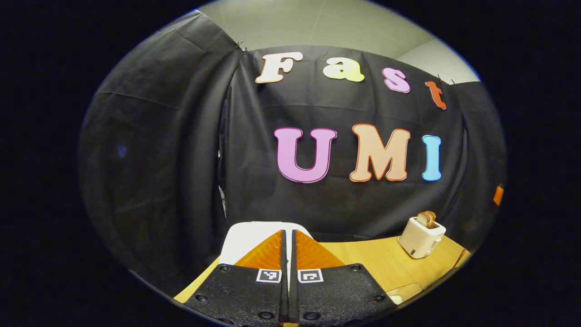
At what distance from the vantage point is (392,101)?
1.740 ft

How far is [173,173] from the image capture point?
1.296ft

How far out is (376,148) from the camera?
56.6cm

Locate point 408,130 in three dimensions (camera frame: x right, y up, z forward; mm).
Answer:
(589, 203, 523)

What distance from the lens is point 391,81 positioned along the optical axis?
516 millimetres

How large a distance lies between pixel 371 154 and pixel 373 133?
0.11 meters

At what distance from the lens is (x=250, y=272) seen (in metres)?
0.06

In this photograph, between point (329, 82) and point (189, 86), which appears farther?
point (329, 82)

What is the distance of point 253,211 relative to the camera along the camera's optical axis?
0.72m

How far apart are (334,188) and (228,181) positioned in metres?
0.52

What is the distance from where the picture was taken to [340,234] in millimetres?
681

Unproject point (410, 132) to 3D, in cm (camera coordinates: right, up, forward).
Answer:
(60.4, 19.2, 52.1)

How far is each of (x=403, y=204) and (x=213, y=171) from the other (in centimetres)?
99.1

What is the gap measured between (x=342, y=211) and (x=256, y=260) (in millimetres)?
668

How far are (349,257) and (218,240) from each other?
67.6cm

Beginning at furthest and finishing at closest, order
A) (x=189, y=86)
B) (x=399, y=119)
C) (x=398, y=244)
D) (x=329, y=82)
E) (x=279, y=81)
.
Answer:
(x=279, y=81)
(x=329, y=82)
(x=399, y=119)
(x=398, y=244)
(x=189, y=86)

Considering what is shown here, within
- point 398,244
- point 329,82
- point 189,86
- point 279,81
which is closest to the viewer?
point 189,86

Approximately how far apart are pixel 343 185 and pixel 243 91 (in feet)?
2.60

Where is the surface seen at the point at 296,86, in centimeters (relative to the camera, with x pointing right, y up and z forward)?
(3.3, 47.3, 66.1)

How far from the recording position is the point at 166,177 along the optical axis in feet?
1.17

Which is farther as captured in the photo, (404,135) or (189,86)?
(404,135)

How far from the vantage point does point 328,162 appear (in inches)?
25.28

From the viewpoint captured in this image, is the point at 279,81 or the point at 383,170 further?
the point at 279,81
